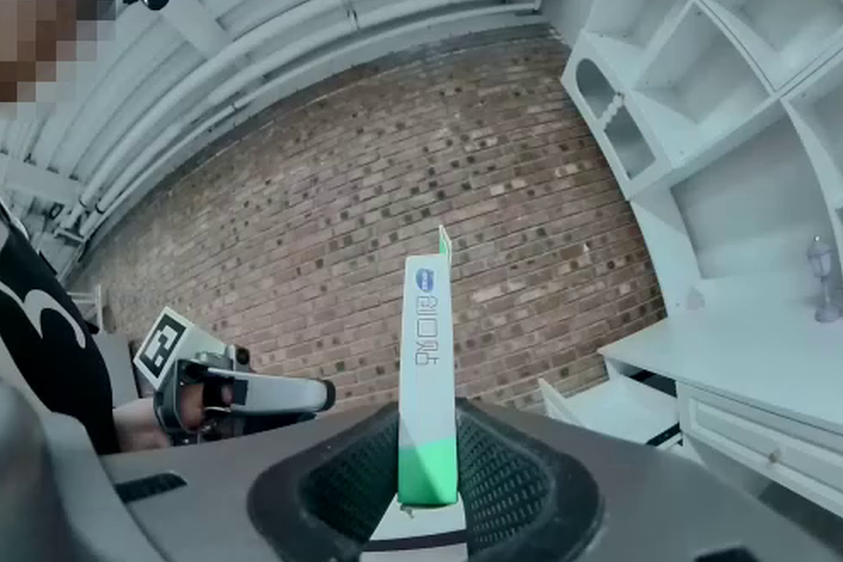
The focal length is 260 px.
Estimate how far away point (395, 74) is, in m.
1.194
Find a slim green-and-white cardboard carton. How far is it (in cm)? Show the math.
Position in the image: (424, 351)
Endpoints: (401, 368), (453, 368)
Size in pixels = 453 - 401 = 52 px
Actual size ≈ 2.3 cm
Distance from the camera = focal length * actual size / size in pixels = 260 * 2.3 / 52 = 11.5 cm
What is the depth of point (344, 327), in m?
1.071
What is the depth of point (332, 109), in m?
1.208
